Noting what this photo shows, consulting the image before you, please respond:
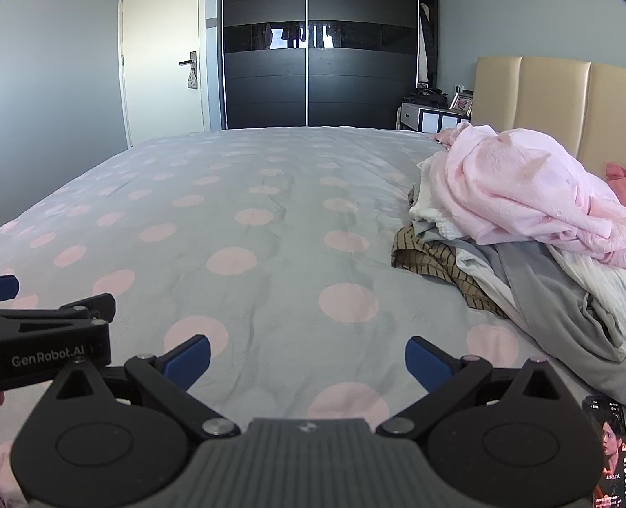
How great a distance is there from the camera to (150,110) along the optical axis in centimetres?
213.3

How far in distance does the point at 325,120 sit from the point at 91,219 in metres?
2.058

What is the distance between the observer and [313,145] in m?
1.064

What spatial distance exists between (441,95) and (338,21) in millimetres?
981

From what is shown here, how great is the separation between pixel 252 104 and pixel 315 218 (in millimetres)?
2068

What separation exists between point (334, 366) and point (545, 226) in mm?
283

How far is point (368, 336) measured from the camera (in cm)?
30.3

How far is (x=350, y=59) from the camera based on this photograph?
2041mm

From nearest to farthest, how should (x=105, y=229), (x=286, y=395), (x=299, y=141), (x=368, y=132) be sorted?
(x=286, y=395), (x=105, y=229), (x=299, y=141), (x=368, y=132)

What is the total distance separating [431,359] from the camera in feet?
0.334

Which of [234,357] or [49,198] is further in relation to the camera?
[49,198]

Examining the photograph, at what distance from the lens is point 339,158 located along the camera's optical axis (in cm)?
90.9

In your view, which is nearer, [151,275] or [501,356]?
[501,356]

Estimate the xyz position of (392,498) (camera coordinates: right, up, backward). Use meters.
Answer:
(0.013, -0.038, -0.035)

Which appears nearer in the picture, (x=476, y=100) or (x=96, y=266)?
(x=96, y=266)

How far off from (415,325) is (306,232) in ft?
0.803

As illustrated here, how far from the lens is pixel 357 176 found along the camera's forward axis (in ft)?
2.480

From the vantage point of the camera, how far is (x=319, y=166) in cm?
83.0

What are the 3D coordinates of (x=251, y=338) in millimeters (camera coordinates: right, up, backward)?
(-63, -86, -300)

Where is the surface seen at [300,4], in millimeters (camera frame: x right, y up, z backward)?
(-88, 1944, -1791)

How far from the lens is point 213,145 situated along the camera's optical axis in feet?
3.670

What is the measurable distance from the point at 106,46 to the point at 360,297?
9.230 feet

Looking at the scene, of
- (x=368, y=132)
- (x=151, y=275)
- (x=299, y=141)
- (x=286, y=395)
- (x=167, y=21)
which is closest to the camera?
(x=286, y=395)
